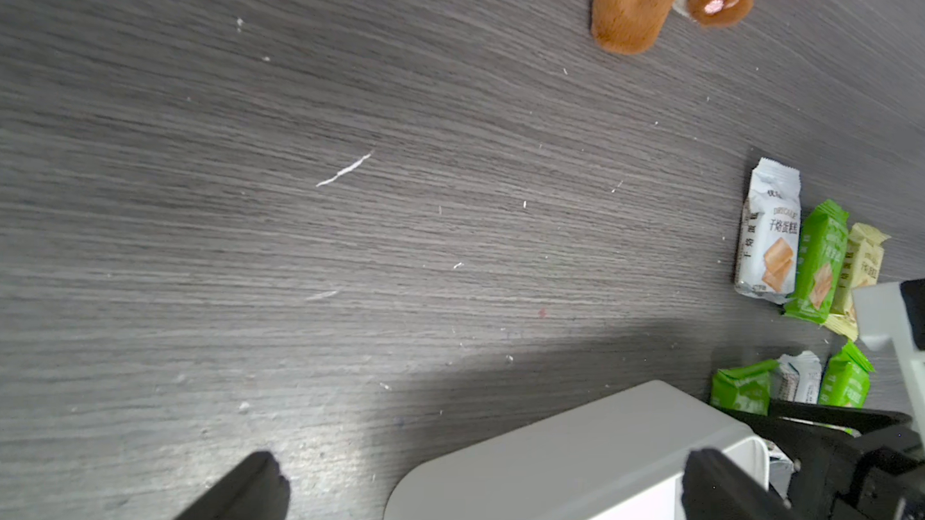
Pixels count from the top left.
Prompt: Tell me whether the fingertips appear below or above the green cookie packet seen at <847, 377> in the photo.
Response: below

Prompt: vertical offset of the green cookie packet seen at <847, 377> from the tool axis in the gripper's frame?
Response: 6.3 inches down

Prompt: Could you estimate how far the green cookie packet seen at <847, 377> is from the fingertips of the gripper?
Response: 15.4 inches

